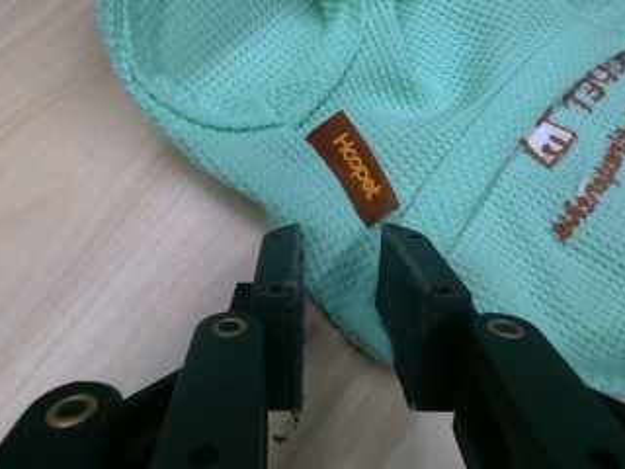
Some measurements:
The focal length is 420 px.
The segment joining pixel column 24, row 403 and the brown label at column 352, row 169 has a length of 10.0 centimetres.
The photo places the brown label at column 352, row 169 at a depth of 10.1 centimetres.
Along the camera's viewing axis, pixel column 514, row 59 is 11.8 centimetres out.
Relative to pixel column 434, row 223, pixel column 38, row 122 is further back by 2.7 centimetres.
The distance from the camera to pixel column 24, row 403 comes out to 10.3 centimetres.
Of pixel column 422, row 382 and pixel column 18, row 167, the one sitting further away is pixel column 18, row 167.
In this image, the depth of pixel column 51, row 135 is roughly 12.5 centimetres.
